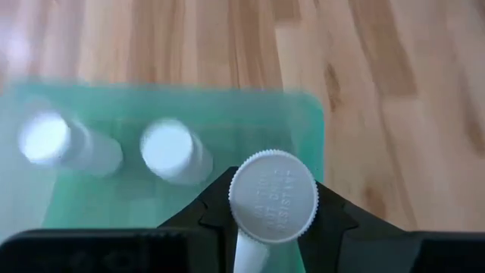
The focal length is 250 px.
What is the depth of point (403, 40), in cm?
28.2
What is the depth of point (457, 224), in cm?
21.7
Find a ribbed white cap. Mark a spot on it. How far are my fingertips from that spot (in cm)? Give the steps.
Where the fingertips would meet: pixel (267, 181), depth ≈ 11.0 cm
Ribbed white cap: pixel (236, 199), depth ≈ 7.3 cm
Forward = object depth − fingertip depth = 7.3 − 11.0 = -3.7 cm
Right of the fingertips ≈ -1.2 cm
Down from the fingertips ≈ -0.1 cm
Total distance = √(forward² + right² + down²) = √((-3.7)² + (-1.2)² + (-0.1)²) = 3.9 cm
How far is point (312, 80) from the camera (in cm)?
27.4
